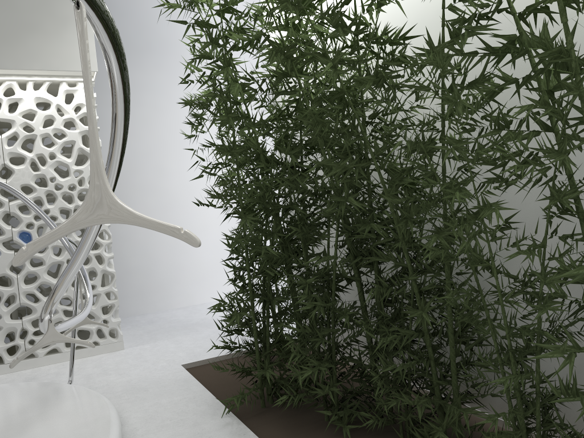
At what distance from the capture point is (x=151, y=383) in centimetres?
448

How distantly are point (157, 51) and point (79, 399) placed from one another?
246 inches

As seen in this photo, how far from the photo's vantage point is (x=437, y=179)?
2.40m

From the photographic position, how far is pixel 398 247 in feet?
10.0

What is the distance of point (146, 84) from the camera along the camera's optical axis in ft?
27.3

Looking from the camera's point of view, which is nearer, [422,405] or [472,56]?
[472,56]

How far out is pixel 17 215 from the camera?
5443 mm

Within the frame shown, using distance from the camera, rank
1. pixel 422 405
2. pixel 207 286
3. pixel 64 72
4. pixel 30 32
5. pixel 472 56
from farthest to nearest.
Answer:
pixel 207 286
pixel 64 72
pixel 30 32
pixel 422 405
pixel 472 56

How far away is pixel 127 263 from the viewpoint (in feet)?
26.5

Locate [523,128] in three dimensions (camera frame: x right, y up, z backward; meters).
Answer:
(1.24, 0.48, -2.71)

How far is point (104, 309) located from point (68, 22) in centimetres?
339

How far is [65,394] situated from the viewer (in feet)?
12.9

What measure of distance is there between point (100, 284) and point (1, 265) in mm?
1016

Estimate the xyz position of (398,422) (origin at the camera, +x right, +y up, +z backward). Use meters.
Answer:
(0.64, -1.22, -3.04)

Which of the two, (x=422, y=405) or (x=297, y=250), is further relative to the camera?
(x=297, y=250)

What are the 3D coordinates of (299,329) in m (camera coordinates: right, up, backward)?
(0.05, -0.70, -3.20)

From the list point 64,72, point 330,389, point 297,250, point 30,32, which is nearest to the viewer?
point 330,389

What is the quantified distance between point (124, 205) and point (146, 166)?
7.49m

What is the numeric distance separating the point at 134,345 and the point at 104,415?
2703 mm

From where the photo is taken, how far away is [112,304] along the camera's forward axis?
5.85m

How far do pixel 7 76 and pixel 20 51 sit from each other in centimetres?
42

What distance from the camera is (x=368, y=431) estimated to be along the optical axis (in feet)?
10.4

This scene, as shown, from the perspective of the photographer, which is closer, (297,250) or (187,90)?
(297,250)
